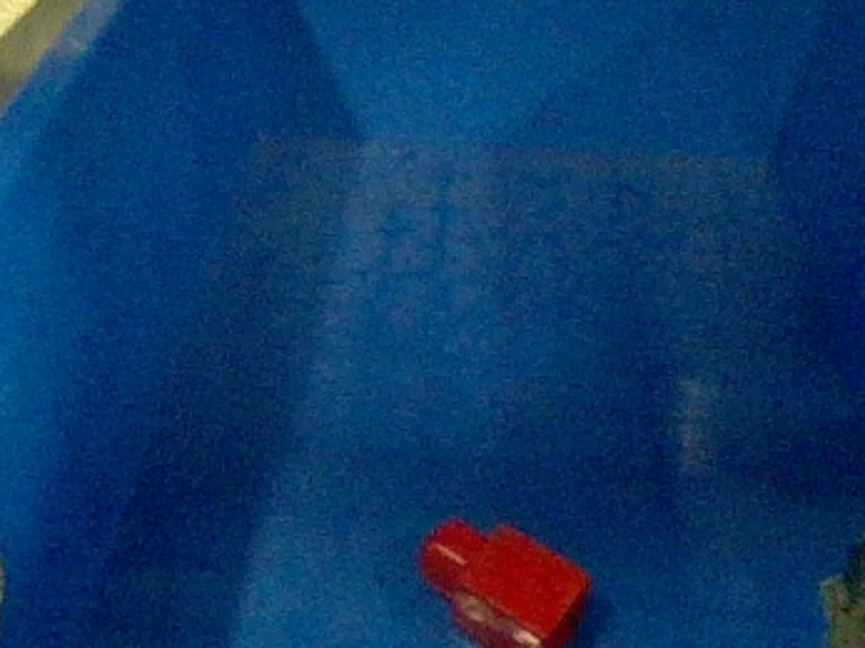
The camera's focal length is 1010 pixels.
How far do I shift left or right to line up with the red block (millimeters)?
right 47 millimeters
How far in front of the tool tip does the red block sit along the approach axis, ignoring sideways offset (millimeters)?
about 178 millimeters
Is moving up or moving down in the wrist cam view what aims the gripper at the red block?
down
